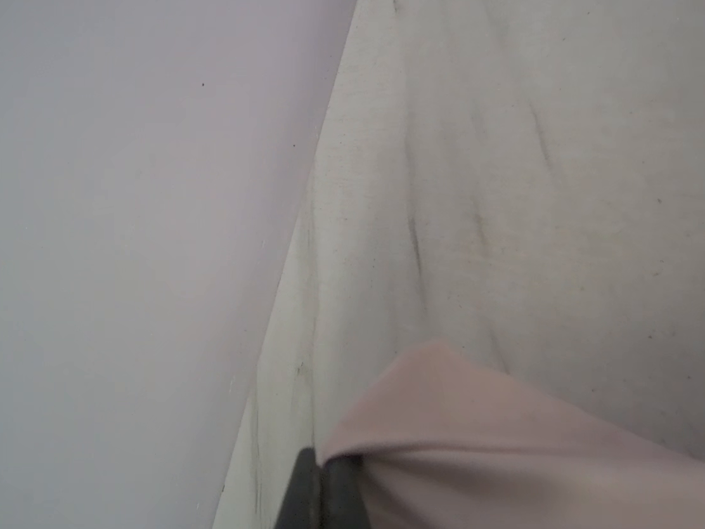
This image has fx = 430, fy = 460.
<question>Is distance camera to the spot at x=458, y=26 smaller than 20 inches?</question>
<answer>yes</answer>
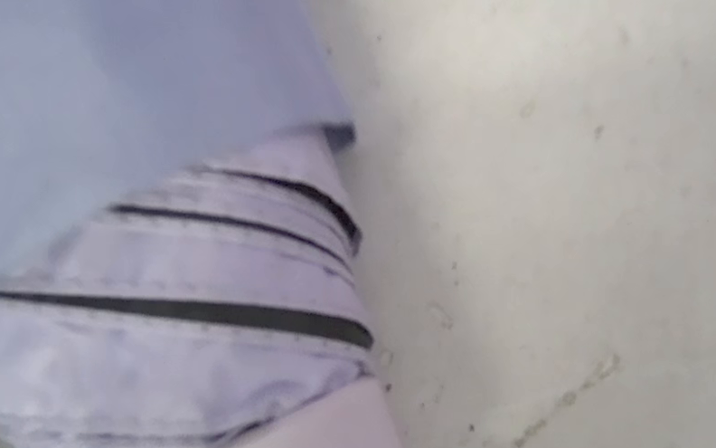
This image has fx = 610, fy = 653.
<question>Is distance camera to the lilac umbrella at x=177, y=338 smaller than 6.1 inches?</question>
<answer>yes</answer>
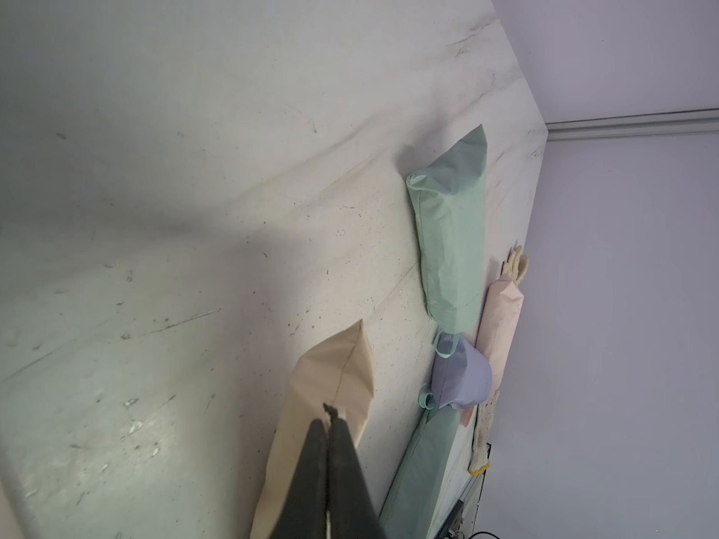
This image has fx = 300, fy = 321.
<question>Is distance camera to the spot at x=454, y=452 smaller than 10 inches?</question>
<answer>no</answer>
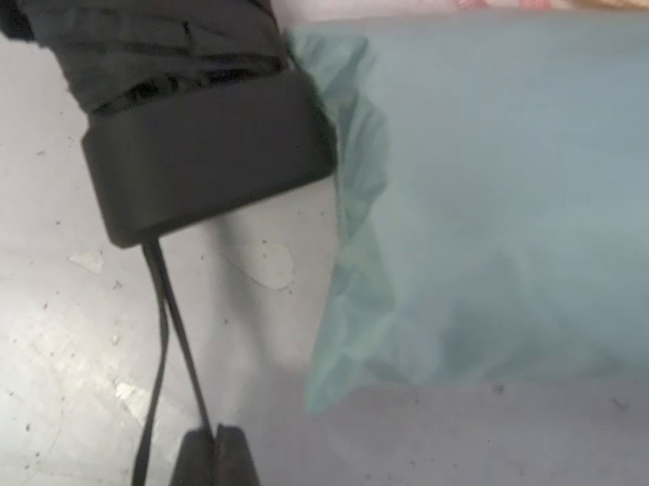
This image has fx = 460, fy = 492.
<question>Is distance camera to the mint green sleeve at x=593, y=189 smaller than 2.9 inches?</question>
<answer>no</answer>
